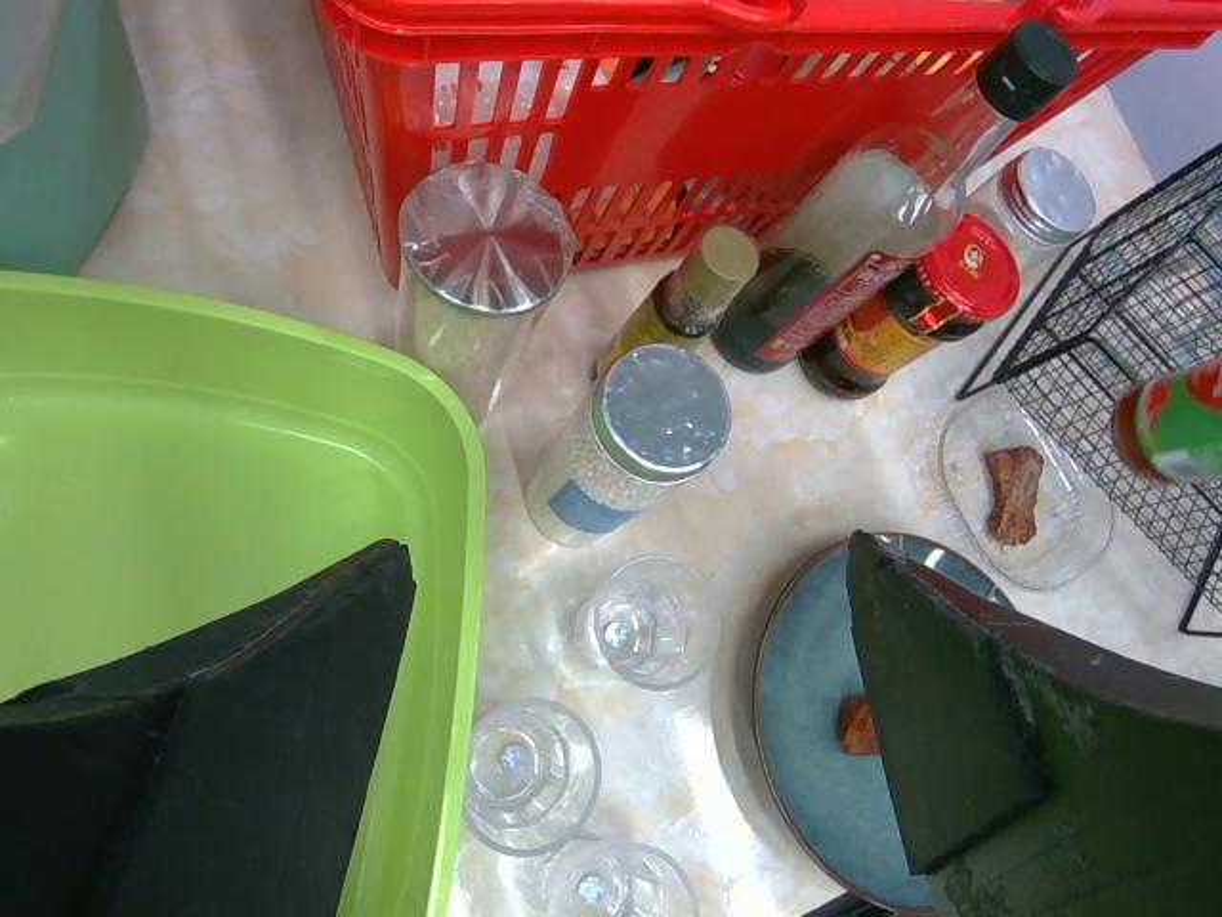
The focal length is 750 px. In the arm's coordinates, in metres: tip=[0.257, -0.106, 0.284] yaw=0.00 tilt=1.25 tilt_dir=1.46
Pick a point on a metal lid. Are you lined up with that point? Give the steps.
Metal lid: at (485, 237)
Spot straight below the gripper: (470, 670)
Gap right in the image ≈ -0.024 m (measured in the arm's xy plane; from this camera angle, the point appears right of the landing spot)
Gap up in the image ≈ 0.150 m
Image right, in the arm's axes = (cos(yaw), sin(yaw)) = (cos(0.00), sin(0.00)) = (1.000, 0.000)
Image up, in the arm's axes = (-sin(yaw), cos(yaw)) = (0.000, 1.000)
Move = gap right × image right + gap up × image up = -0.024 × (1.000, 0.000) + 0.150 × (0.000, 1.000) = (-0.024, 0.150) m
New position = tip + move = (0.257, -0.106) + (-0.024, 0.150) = (0.233, 0.044) m
Distance to move = √((-0.024)² + 0.150²) = 0.152 m
Lined up (within 0.02 m)? 0.152 ≥ 0.02, so no
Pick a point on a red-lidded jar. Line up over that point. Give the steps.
Red-lidded jar: at (961, 287)
Spot straight below the gripper: (470, 670)
Gap right in the image ≈ 0.227 m
Gap up in the image ≈ 0.190 m
Image right, in the arm's axes = (cos(yaw), sin(yaw)) = (cos(0.00), sin(0.00)) = (1.000, 0.000)
Image up, in the arm's axes = (-sin(yaw), cos(yaw)) = (0.000, 1.000)
Move = gap right × image right + gap up × image up = 0.227 × (1.000, 0.000) + 0.190 × (0.000, 1.000) = (0.227, 0.190) m
New position = tip + move = (0.257, -0.106) + (0.227, 0.190) = (0.484, 0.084) m
Distance to move = √(0.227² + 0.190²) = 0.296 m
Lined up already (within 0.02 m)? 0.296 ≥ 0.02, so no
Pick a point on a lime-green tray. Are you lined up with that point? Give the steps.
Lime-green tray: at (201, 449)
Spot straight below the gripper: (470, 670)
Gap right in the image ≈ -0.144 m
Gap up in the image ≈ 0.102 m
Image right, in the arm's axes = (cos(yaw), sin(yaw)) = (cos(0.00), sin(0.00)) = (1.000, 0.000)
Image up, in the arm's axes = (-sin(yaw), cos(yaw)) = (0.000, 1.000)
Move = gap right × image right + gap up × image up = -0.144 × (1.000, 0.000) + 0.102 × (0.000, 1.000) = (-0.144, 0.102) m
New position = tip + move = (0.257, -0.106) + (-0.144, 0.102) = (0.113, -0.004) m
Distance to move = √((-0.144)² + 0.102²) = 0.176 m
Lined up (within 0.02 m)? 0.176 ≥ 0.02, so no
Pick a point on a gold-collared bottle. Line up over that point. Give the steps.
Gold-collared bottle: at (680, 314)
Spot straight below the gripper: (470, 670)
Gap right in the image ≈ 0.074 m
Gap up in the image ≈ 0.157 m
Image right, in the arm's axes = (cos(yaw), sin(yaw)) = (cos(0.00), sin(0.00)) = (1.000, 0.000)
Image up, in the arm's axes = (-sin(yaw), cos(yaw)) = (0.000, 1.000)
Move = gap right × image right + gap up × image up = 0.074 × (1.000, 0.000) + 0.157 × (0.000, 1.000) = (0.074, 0.157) m
New position = tip + move = (0.257, -0.106) + (0.074, 0.157) = (0.331, 0.051) m
Distance to move = √(0.074² + 0.157²) = 0.174 m
Lined up already (within 0.02 m)? 0.174 ≥ 0.02, so no
